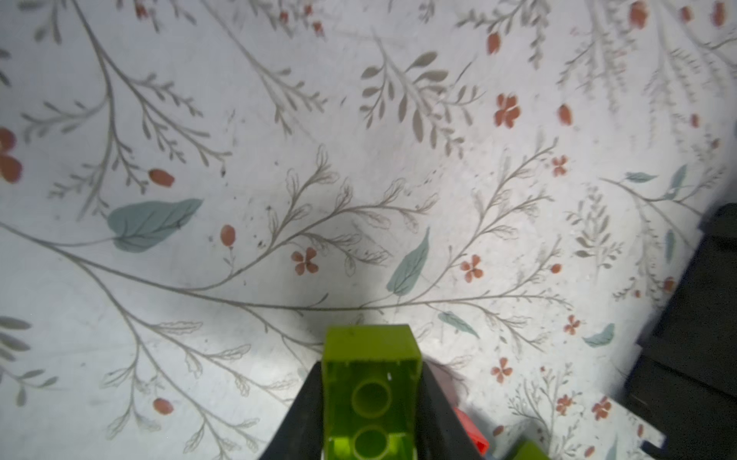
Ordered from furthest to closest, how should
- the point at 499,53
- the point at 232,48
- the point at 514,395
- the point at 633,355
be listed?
the point at 633,355 > the point at 514,395 > the point at 499,53 > the point at 232,48

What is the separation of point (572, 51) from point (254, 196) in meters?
0.181

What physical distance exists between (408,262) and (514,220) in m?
0.065

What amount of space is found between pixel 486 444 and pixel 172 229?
165 mm

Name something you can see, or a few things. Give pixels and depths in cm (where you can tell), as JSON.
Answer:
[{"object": "floral-patterned table", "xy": [359, 158], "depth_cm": 11.7}, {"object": "adjacent red brick", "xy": [470, 431]}]

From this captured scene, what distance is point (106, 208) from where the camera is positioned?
96 millimetres

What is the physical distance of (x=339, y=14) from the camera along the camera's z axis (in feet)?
0.358

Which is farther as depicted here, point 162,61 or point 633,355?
point 633,355

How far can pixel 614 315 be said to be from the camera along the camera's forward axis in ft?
0.557

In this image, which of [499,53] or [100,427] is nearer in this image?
[100,427]

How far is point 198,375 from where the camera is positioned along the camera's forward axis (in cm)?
10.9

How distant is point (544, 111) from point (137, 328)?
0.701ft

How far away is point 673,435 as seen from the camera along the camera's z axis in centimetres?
14.6

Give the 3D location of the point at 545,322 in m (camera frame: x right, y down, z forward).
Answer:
(0.106, 0.053, 0.155)

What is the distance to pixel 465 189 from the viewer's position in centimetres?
13.3

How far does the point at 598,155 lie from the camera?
153mm

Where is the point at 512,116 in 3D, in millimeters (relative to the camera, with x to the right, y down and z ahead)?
(76, -56, 136)

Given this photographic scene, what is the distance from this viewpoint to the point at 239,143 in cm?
10.5
